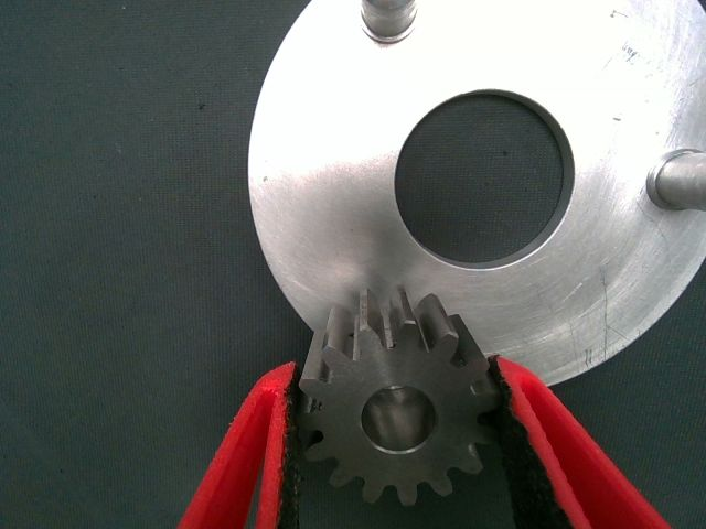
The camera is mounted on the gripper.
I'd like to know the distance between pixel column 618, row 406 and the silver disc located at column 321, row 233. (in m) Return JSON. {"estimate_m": 0.117}
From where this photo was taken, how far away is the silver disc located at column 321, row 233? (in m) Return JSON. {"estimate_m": 0.131}
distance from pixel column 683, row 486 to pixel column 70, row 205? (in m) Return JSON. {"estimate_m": 0.234}
